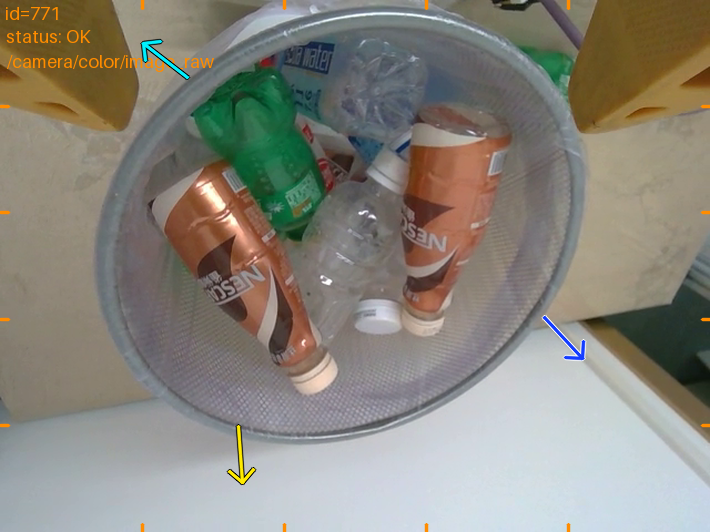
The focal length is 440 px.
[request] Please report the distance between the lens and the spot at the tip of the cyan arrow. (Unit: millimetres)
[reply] 381
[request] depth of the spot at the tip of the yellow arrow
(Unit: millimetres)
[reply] 522
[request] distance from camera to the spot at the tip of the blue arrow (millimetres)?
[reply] 756
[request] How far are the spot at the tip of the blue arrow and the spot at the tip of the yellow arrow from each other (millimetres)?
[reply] 589
